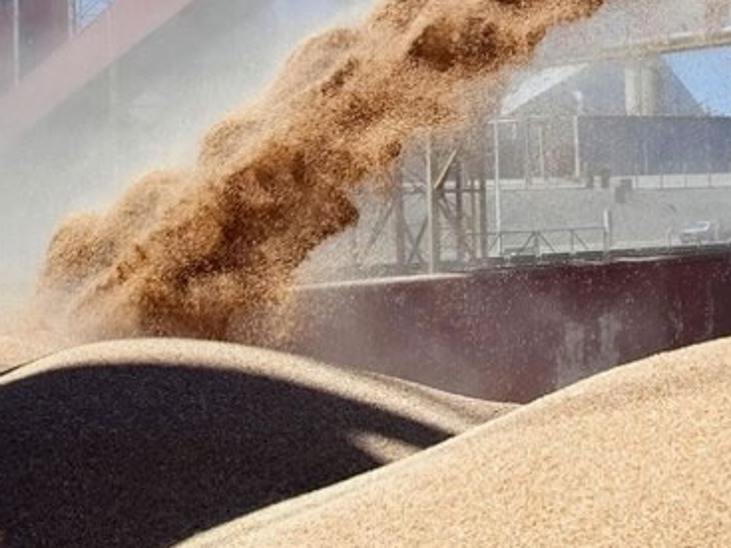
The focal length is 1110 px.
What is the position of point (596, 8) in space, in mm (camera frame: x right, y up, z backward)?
(1073, 1245, -5053)

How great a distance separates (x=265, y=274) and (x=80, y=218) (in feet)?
4.71

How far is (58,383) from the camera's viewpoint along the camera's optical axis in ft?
13.5

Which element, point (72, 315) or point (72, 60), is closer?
point (72, 315)

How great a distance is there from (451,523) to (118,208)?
4.09 metres

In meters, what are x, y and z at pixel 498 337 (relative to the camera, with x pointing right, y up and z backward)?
(0.67, -0.32, -5.57)

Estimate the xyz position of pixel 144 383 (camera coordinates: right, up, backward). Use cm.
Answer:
(-73, -37, -407)

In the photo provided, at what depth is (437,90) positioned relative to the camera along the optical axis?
206 inches

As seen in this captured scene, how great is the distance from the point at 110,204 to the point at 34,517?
318 centimetres

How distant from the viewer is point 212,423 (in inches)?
151

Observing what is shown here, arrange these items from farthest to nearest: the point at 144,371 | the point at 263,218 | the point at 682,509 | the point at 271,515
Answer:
the point at 263,218 → the point at 144,371 → the point at 271,515 → the point at 682,509

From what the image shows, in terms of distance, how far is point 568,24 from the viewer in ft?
16.8

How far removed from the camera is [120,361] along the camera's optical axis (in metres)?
4.26

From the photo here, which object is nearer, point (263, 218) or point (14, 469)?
point (14, 469)

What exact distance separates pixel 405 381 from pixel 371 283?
0.55 meters

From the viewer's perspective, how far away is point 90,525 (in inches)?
129

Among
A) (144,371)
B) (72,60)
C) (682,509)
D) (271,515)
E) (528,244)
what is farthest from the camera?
(72,60)

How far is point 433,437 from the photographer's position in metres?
3.98

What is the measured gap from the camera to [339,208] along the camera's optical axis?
5468 mm

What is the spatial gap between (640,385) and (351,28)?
3285 mm

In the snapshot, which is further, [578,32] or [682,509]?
[578,32]

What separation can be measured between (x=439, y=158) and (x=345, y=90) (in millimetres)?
3832

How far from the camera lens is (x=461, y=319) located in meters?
5.51
